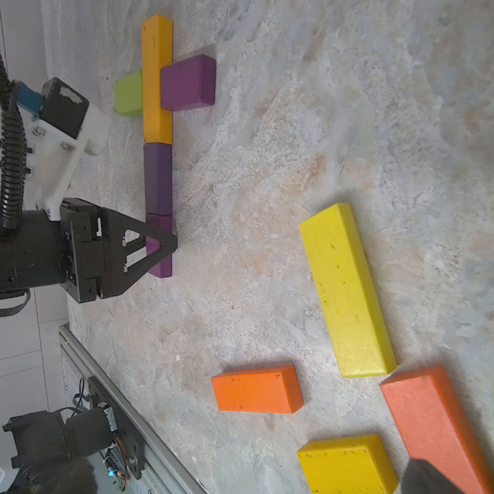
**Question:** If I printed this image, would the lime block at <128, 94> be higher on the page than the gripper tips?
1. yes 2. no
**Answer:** 1

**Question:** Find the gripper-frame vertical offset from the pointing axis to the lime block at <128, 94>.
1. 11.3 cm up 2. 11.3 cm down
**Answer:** 1

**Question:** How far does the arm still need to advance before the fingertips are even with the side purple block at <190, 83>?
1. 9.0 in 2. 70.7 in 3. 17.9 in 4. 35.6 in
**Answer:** 1

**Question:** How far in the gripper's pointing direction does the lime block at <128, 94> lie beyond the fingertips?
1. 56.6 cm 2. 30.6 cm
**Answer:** 2

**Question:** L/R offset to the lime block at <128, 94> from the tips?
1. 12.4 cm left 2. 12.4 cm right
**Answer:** 1

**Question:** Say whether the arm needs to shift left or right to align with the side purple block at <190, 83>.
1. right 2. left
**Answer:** 2

